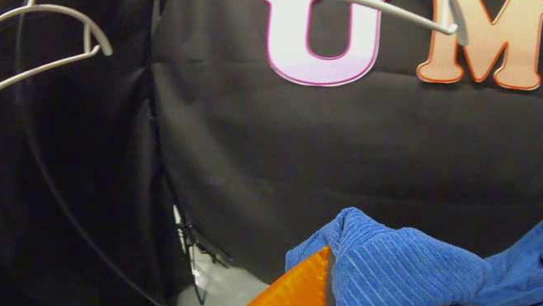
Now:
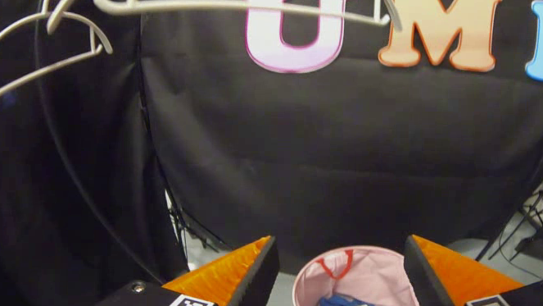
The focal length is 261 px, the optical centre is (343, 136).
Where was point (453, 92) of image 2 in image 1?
[495, 112]
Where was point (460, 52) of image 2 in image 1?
[505, 69]
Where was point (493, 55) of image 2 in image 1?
[539, 73]
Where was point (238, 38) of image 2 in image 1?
[260, 46]
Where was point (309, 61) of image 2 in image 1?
[338, 74]
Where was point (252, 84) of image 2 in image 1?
[274, 98]
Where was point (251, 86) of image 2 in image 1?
[273, 99]
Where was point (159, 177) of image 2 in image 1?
[167, 191]
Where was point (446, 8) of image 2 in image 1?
[492, 19]
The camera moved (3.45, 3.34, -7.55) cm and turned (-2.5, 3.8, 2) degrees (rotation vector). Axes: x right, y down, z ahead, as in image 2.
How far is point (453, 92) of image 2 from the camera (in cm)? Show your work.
Same point in image 1: (495, 112)
Lens distortion: too large to triangulate
Depth ≈ 66.0 cm
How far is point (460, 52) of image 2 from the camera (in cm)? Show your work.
Same point in image 1: (505, 69)
Lens distortion: too large to triangulate
Depth ≈ 61.1 cm
